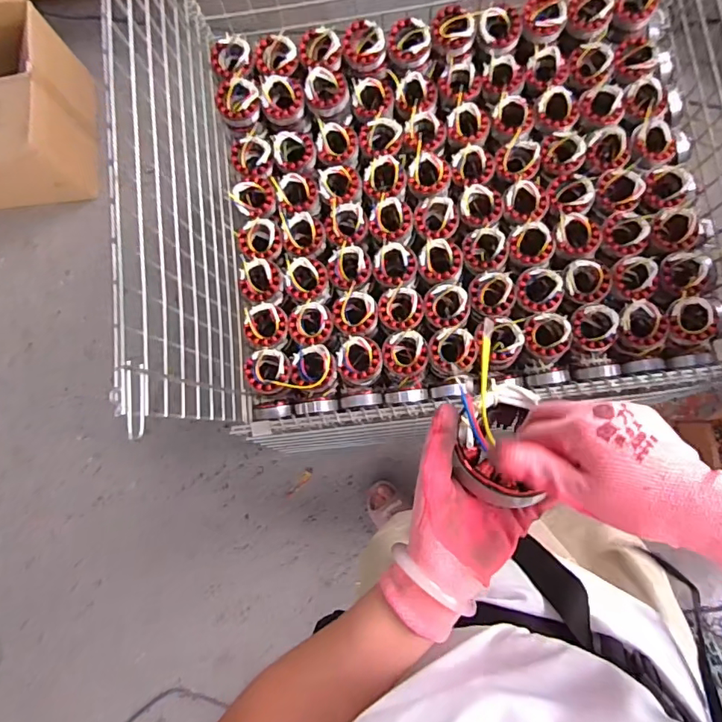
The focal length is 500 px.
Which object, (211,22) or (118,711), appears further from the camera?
(118,711)

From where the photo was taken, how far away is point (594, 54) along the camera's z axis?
39.22 inches

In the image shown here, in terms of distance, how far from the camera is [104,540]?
1343mm

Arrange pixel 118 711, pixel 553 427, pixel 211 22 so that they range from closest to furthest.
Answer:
pixel 553 427 < pixel 211 22 < pixel 118 711

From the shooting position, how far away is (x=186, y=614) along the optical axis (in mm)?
1314

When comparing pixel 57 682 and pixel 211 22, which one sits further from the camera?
pixel 57 682

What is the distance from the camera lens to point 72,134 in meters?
1.353

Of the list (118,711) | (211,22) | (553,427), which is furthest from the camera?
(118,711)

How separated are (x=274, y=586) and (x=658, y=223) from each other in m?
1.211

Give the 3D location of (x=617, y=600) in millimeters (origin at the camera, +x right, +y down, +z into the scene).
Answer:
(244, 228, 474)

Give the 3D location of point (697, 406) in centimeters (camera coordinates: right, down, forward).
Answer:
(83.8, 11.4, 124.1)

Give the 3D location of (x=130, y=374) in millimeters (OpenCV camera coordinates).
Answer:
(-256, 15, 552)

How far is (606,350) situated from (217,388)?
2.316 ft

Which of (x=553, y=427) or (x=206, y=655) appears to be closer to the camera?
(x=553, y=427)

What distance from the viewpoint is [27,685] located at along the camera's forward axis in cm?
133.5

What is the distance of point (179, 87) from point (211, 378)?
47.2 centimetres

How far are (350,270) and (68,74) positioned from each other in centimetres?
100.5

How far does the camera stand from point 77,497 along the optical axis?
1.363 m

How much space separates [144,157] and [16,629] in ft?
4.480

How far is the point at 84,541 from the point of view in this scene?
1.357 m

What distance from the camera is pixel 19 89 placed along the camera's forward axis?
3.999ft

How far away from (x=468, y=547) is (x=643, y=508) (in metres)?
0.117

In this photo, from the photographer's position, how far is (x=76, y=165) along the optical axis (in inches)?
54.36
